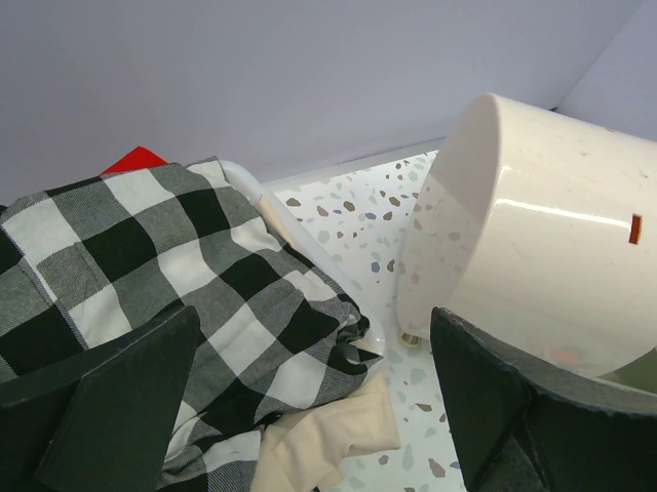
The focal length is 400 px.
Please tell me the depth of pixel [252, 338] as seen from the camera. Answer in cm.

30.3 cm.

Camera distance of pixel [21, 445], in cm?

6.4 cm.

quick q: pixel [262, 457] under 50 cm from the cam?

Yes.

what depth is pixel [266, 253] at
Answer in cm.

35.7 cm.

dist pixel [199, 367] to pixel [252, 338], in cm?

4.2 cm.

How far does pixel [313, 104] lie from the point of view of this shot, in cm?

49.4 cm.

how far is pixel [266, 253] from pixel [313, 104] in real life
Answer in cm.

23.2 cm.

